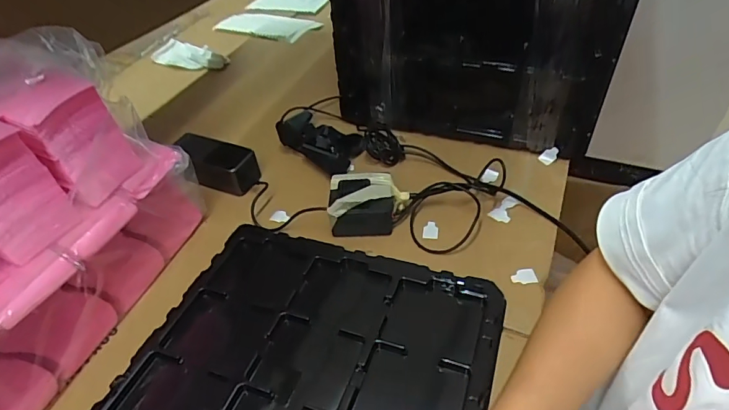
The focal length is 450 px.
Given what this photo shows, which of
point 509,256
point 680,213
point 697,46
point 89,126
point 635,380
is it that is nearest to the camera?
point 680,213

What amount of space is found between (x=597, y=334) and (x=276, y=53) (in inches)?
31.86

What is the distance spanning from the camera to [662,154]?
141.5cm

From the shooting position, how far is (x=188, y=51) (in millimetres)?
907

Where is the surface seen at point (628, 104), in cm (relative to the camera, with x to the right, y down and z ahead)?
(72.5, -27.5, 122.1)

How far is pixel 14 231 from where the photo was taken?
392mm

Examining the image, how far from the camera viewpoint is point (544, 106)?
574 millimetres

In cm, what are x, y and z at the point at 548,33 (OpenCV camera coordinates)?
(20.9, -19.5, 50.6)

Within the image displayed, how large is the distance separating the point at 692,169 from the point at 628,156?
4.195 feet

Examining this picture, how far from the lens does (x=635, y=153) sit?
4.593ft

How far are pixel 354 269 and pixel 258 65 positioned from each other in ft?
2.017

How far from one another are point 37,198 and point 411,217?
0.391 meters

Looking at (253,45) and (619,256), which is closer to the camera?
(619,256)

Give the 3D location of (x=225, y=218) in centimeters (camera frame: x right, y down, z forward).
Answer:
(-19.1, 1.9, 61.5)

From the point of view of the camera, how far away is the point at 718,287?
0.271 meters

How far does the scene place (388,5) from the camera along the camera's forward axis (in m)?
0.606

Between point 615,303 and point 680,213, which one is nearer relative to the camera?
point 680,213

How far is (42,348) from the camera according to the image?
1.414 feet

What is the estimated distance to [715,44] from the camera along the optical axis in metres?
1.130

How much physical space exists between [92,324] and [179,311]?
8.7 cm

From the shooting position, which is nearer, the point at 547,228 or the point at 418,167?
the point at 547,228

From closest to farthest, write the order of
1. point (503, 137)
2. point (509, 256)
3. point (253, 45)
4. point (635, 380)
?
point (635, 380), point (509, 256), point (503, 137), point (253, 45)

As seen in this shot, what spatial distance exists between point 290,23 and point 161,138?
0.426m
